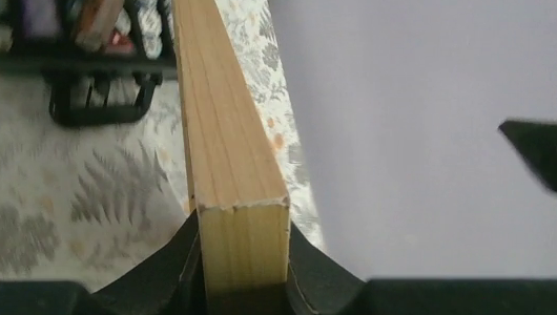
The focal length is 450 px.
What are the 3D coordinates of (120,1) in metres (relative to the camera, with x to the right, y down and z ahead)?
(-0.181, -0.179, 0.503)

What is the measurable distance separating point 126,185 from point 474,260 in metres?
0.631

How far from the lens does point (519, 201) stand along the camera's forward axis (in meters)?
0.789

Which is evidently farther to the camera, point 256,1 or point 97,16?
point 256,1

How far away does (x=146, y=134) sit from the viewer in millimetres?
606

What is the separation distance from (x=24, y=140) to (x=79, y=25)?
0.446ft

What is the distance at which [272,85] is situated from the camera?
2.935 ft

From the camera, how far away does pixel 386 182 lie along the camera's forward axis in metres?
0.906

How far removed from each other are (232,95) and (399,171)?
2.685 feet

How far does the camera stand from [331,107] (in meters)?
0.944

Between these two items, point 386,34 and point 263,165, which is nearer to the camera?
point 263,165

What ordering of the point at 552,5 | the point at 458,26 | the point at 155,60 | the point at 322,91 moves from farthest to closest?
the point at 322,91 > the point at 458,26 > the point at 552,5 > the point at 155,60

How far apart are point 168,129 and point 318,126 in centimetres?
40.2

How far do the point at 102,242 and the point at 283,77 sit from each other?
0.543 meters

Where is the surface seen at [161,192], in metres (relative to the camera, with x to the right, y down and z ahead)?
(-0.160, 0.048, 0.606)

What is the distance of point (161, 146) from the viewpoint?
624 millimetres

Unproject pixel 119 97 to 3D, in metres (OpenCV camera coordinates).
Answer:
(-0.200, -0.076, 0.552)

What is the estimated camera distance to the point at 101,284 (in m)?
0.506

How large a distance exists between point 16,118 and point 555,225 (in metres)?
0.806

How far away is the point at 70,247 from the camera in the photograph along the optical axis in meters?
0.484

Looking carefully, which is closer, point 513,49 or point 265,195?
point 265,195

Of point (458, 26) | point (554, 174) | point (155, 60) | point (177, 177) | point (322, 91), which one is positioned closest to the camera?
point (554, 174)

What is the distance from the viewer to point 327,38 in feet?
3.049
